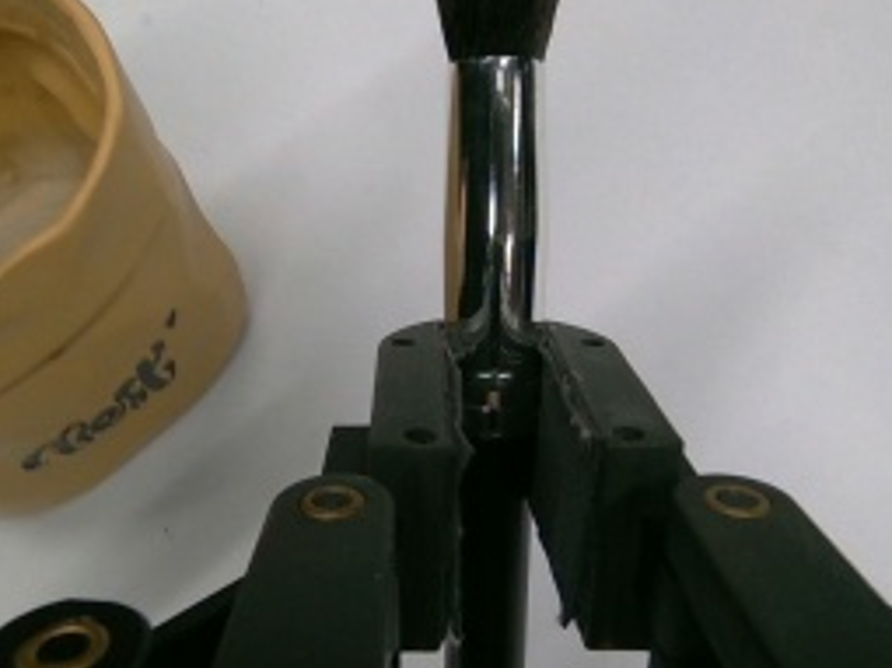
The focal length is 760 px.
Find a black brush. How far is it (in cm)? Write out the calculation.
Location: (508, 29)
Opposite edges: (442, 13), (554, 13)
Size in pixels = 554 - 442 = 112 px
Physical size ≈ 1.2 cm
Depth = focal length * physical size / size in pixels = 760 * 1.2 / 112 = 8.1 cm
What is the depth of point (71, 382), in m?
0.124
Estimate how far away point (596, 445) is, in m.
0.075
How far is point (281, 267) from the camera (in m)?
0.178
